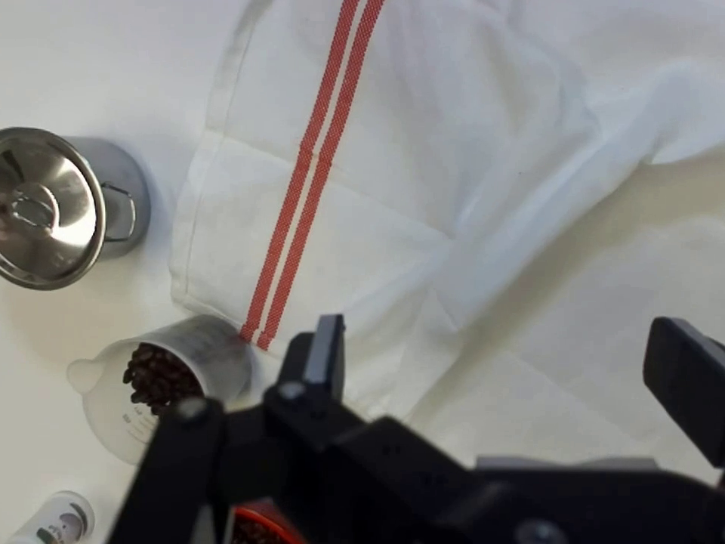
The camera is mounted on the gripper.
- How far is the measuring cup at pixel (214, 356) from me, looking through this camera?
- Depth: 36.0 cm.
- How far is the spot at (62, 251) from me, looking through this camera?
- Depth: 35.3 cm.
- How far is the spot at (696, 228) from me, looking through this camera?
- Depth: 34.3 cm.
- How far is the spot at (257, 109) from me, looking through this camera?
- Depth: 38.1 cm.
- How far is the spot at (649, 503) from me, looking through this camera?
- Depth: 8.7 cm.
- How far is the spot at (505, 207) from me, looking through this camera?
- Depth: 35.7 cm.
